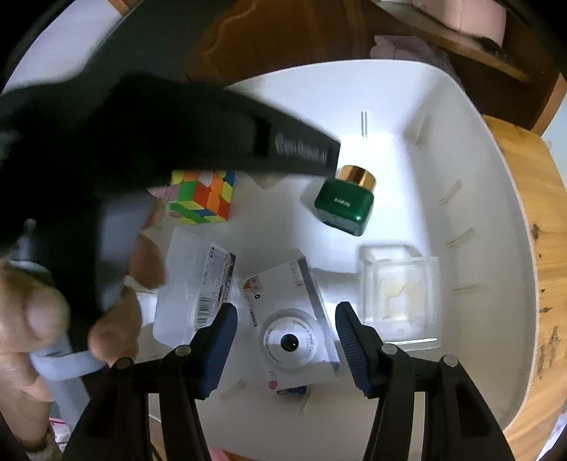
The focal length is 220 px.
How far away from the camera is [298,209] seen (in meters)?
0.187

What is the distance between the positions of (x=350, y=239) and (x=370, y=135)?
0.353 feet

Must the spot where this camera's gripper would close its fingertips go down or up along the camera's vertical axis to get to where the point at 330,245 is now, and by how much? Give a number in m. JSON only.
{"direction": "up", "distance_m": 0.041}

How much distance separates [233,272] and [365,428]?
151 millimetres

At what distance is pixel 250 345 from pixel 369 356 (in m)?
0.119

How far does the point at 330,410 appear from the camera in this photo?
0.377ft

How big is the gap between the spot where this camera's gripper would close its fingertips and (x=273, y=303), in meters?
0.023

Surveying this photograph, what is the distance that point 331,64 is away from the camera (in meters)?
0.113

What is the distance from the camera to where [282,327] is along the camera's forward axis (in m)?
0.140

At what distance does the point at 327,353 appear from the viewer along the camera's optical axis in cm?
13.1

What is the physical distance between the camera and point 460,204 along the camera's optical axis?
0.395 feet

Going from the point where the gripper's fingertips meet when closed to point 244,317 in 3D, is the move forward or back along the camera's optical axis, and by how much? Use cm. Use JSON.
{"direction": "forward", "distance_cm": 4.6}

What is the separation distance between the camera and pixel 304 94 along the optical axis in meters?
0.144

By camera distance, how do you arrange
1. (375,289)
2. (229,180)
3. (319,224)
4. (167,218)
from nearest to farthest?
(375,289)
(319,224)
(229,180)
(167,218)

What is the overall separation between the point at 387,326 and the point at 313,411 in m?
0.080

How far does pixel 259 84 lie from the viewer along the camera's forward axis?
0.437 ft

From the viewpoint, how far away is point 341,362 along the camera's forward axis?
14.1 centimetres

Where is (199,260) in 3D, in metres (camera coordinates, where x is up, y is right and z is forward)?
(-0.007, -0.058, 0.138)

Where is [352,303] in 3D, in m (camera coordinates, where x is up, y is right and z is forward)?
(-0.040, 0.049, 0.156)

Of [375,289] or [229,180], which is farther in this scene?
[229,180]

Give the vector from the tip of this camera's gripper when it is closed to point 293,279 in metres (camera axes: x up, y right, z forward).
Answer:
(0.016, 0.004, 0.022)

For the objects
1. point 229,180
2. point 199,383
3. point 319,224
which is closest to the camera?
point 199,383

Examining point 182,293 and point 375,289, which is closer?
point 182,293

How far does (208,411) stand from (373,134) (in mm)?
267

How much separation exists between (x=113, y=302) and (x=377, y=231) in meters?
0.175

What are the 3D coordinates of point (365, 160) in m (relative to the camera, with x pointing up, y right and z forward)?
(0.083, 0.072, 0.180)

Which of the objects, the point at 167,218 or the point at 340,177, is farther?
the point at 167,218
